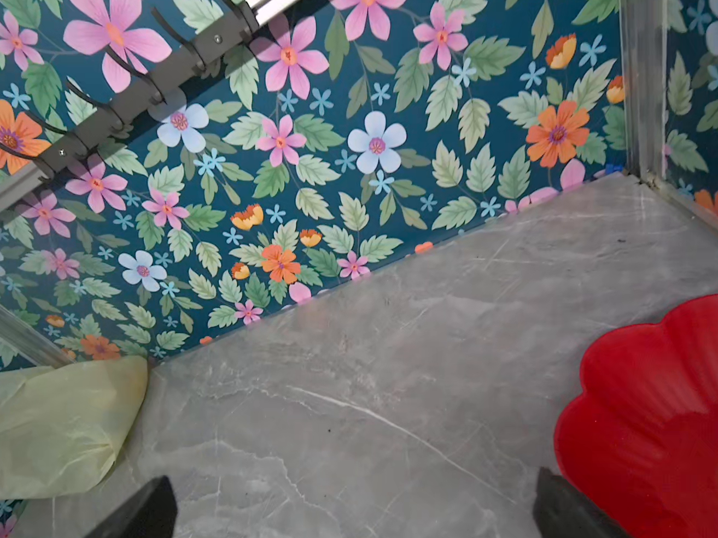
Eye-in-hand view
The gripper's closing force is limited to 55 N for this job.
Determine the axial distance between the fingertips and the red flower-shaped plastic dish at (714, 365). 17.5cm
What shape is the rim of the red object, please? Its rim is scalloped, like the petals of a flower.
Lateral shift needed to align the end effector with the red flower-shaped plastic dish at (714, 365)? Right by 29.1cm
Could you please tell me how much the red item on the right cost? I'm afraid the photo can't show what it cost.
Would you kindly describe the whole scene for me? A grey, marble-patterned surface meets a dark blue panel covered in pink, orange and pale blue flowers with green leaves. A red, petal-edged dish sits at the right, and a pale yellowish, crumpled-looking item lies at the left. A dark strip with hooks runs across the upper left, and two dark gripper tips show at the bottom edge.
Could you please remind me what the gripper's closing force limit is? The closing force limit is 55 N.
